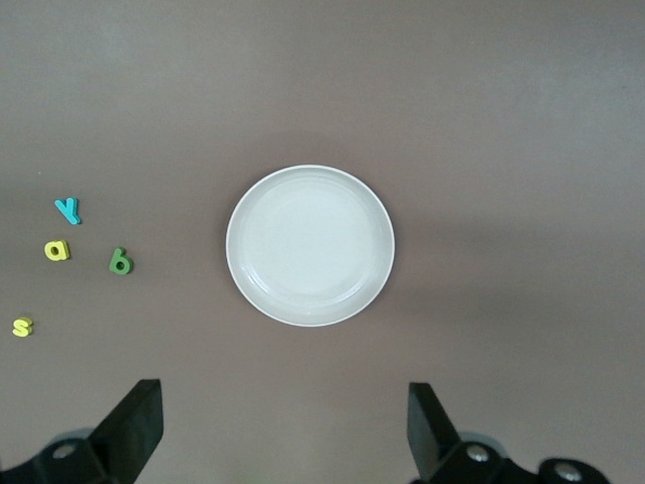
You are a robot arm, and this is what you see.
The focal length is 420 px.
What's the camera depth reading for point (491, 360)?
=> about 22.0 in
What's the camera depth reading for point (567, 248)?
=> about 20.5 in
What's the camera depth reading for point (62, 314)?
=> about 21.4 in
